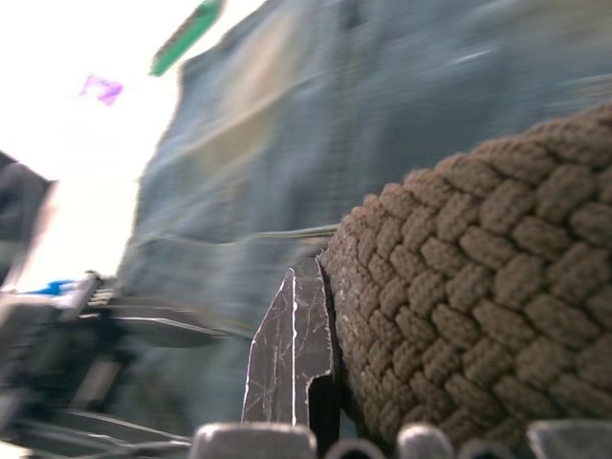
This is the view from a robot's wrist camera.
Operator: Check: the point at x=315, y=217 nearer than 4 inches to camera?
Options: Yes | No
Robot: No
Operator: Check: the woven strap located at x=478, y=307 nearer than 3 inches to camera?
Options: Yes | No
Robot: Yes
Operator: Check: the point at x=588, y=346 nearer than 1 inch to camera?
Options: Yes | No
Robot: No
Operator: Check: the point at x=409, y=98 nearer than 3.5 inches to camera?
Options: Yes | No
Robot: No
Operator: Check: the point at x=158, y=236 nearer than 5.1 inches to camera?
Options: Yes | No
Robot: No
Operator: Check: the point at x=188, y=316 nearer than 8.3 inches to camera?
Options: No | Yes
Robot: Yes
